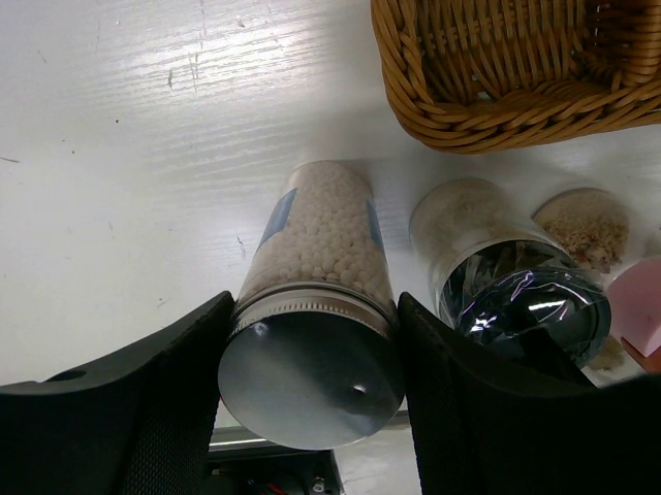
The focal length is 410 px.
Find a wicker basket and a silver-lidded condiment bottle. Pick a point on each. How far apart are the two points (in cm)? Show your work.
Wicker basket: at (485, 74), depth ~ 21.0 cm
Silver-lidded condiment bottle: at (311, 378), depth ~ 11.5 cm
Difference across the image ~ 15.5 cm
Depth difference = 21.0 - 11.5 = 9.5 cm
Total distance = sqrt(difference across the image**2 + depth difference**2) = sqrt(15.5**2 + 9.5**2) = 18.2 cm
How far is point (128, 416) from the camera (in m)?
0.07
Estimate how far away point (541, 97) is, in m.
0.19
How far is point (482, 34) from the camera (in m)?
0.20
